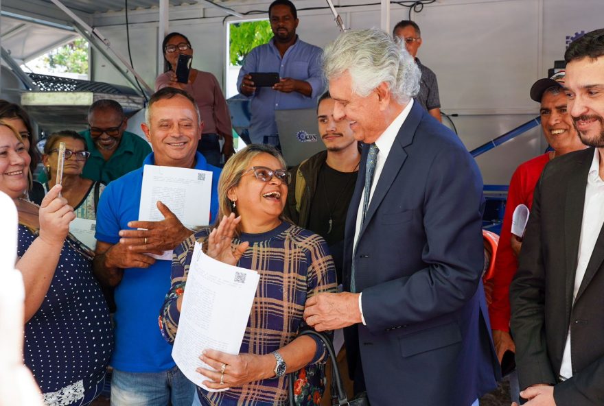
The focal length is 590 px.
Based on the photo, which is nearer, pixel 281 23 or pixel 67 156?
pixel 67 156

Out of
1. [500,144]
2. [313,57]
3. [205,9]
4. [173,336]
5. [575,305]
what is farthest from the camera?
[205,9]

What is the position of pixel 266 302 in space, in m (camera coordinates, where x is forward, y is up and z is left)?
(2.19, -0.37, 0.13)

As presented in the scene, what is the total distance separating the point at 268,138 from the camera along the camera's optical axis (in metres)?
5.33

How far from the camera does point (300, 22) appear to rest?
9250mm

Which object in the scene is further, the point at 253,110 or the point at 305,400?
the point at 253,110

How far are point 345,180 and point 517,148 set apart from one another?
5.61 m

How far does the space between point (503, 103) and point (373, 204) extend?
22.2 ft

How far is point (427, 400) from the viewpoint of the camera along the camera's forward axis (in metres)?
2.09

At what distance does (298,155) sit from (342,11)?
16.4 ft

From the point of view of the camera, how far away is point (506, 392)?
14.3ft

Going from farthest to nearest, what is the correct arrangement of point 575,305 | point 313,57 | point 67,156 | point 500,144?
1. point 500,144
2. point 313,57
3. point 67,156
4. point 575,305

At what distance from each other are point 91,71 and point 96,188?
8.73m

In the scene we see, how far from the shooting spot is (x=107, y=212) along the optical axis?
2725 mm

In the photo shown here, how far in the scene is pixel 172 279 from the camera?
2.34m

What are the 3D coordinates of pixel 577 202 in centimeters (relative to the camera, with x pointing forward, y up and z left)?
(195, 0, -91)

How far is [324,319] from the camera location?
2.07 metres

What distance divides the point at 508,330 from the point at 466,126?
6.01m

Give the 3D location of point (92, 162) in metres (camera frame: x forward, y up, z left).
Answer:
(4.54, 0.31, 1.61)

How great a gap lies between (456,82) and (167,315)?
23.3 ft

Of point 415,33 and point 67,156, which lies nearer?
point 67,156

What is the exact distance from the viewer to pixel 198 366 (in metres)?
2.03

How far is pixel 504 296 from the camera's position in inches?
109
